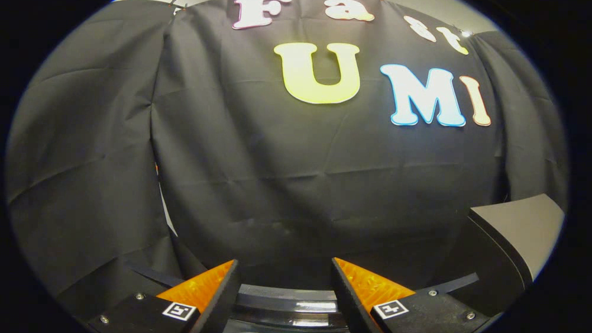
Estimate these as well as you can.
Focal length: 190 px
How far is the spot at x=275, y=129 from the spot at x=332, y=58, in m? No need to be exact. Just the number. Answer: 0.40
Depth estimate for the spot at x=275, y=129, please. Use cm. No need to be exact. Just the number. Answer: 64
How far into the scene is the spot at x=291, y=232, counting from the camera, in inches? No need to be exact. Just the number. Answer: 27
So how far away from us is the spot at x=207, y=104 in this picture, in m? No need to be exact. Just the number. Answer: 0.58
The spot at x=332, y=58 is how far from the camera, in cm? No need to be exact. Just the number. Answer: 64
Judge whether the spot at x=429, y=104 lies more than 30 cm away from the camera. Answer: Yep
